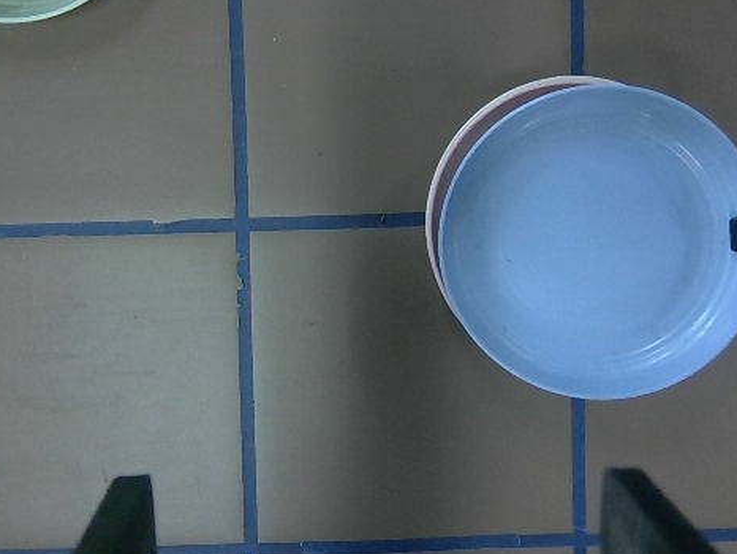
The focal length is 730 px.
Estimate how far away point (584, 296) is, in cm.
48.8
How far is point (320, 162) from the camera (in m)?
0.531
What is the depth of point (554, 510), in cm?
54.3
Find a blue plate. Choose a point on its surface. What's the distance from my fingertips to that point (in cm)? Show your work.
Where the fingertips would meet: pixel (372, 487), depth ≈ 16.0 cm
Blue plate: pixel (593, 276), depth ≈ 48.7 cm
Forward = object depth - fingertip depth = 48.7 - 16.0 = 32.7 cm
Right of the fingertips ≈ 17.1 cm
Down from the fingertips ≈ -2.1 cm
Straight-line distance = sqrt(forward^2 + right^2 + down^2) = sqrt(32.7^2 + 17.1^2 + (-2.1)^2) = 37.0 cm
